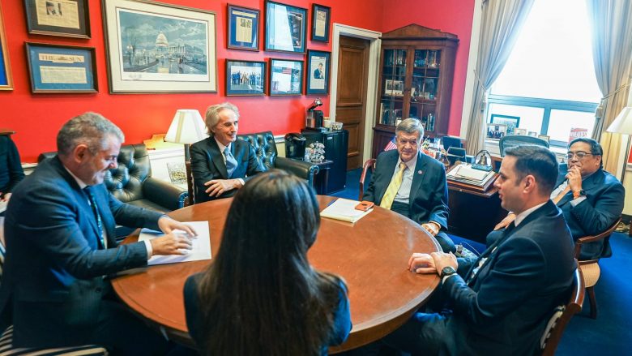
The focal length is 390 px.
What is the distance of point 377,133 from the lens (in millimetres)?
6363

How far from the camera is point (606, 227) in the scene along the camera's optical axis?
2.49m

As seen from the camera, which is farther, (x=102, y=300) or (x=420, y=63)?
(x=420, y=63)

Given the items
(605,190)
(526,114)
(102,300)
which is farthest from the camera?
(526,114)

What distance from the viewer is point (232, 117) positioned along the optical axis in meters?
2.78

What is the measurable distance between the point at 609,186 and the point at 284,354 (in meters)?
2.62

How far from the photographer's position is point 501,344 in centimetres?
139

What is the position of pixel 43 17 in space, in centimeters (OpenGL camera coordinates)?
(-206, 121, -296)

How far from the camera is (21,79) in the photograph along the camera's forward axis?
2.98 meters

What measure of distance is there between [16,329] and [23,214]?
1.43ft

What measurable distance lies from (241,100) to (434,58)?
2828mm

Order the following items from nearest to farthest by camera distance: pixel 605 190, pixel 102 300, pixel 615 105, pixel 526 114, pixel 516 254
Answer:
pixel 516 254 < pixel 102 300 < pixel 605 190 < pixel 615 105 < pixel 526 114

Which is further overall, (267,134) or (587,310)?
(267,134)

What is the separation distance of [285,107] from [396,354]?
3701 millimetres

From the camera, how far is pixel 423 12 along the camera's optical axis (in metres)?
5.79

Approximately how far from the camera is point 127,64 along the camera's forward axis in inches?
138

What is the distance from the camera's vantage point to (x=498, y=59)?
16.9 feet

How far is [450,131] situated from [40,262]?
5457 mm

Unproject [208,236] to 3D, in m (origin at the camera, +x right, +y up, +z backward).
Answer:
(-0.50, -0.27, -1.82)

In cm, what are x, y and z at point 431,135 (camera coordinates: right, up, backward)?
(167, 62, -568)

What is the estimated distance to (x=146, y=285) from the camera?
4.62 feet

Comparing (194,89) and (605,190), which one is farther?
(194,89)

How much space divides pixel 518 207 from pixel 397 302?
2.12ft
